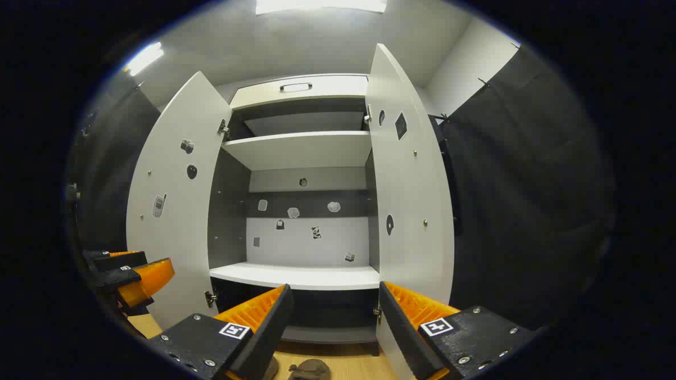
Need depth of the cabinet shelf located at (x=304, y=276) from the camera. 17.8 inches.
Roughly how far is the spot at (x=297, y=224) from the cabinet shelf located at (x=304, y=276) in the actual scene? 11.0 inches.
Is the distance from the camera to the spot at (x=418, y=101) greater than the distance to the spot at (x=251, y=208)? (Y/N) N.
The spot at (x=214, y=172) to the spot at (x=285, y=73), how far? 85.7 inches.
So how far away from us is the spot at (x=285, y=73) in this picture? 71.8 inches.
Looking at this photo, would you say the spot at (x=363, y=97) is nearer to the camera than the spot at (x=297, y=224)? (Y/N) Y.
